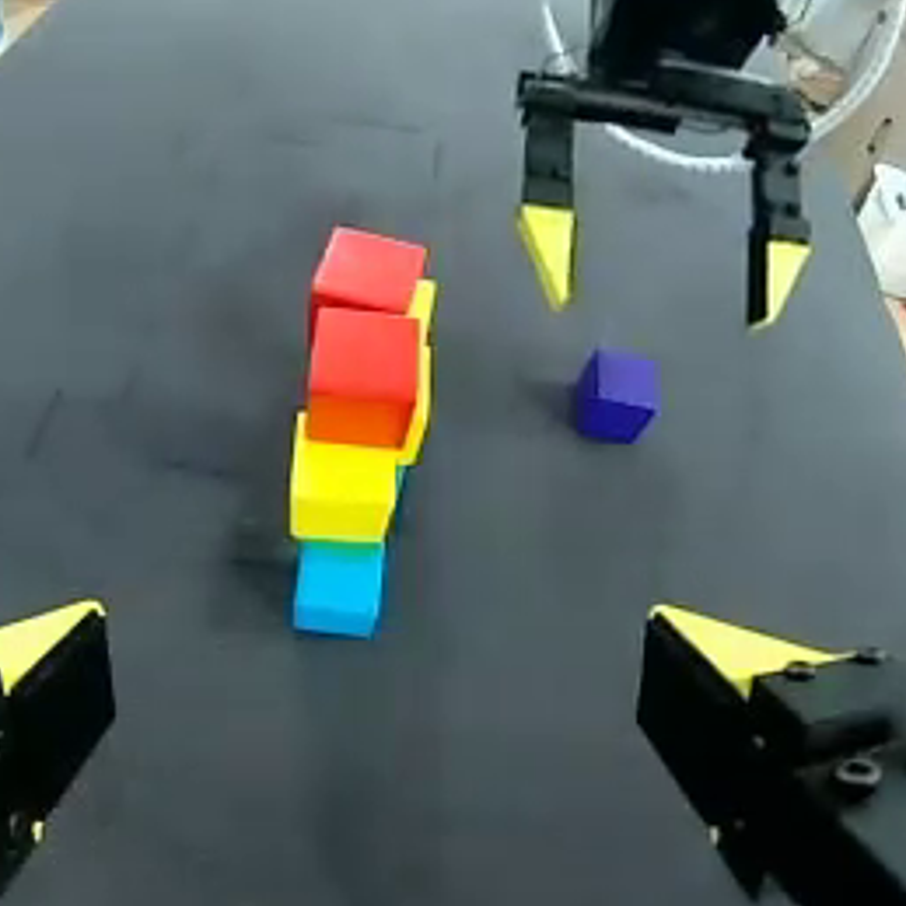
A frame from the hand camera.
Prompt: how wide would u say the red cube located at (365, 351) is
I need it in metres. Number only.
Response: 0.030

Prompt: closer to camera: the purple cube located at (613, 400) or the red cube located at (365, 351)?
Response: red cube

